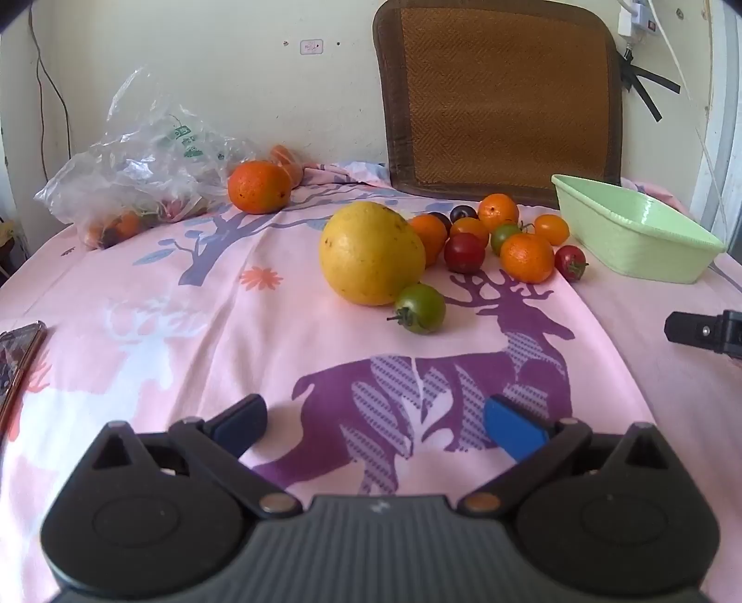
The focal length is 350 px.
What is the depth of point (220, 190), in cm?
39.0
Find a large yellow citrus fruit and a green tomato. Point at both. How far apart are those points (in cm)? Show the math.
Large yellow citrus fruit: pixel (372, 254), depth ≈ 18.5 cm
Green tomato: pixel (421, 306), depth ≈ 18.2 cm
Gap across the image ≈ 3.9 cm
Depth gap = 18.5 − 18.2 = 0.3 cm
Straight-line distance = √(gap across the image² + depth gap²) = √(3.9² + 0.3²) = 3.9 cm
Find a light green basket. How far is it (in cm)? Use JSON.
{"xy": [637, 235], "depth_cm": 21.7}
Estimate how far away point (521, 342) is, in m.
0.187
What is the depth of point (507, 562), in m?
0.042
